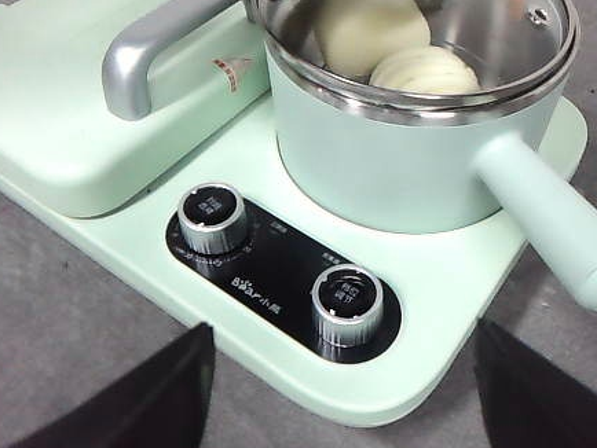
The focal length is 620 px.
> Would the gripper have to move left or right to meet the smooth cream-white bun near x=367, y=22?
Right.
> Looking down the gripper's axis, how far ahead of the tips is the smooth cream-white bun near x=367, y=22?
24.5 centimeters.
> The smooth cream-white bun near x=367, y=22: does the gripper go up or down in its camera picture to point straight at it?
Up.
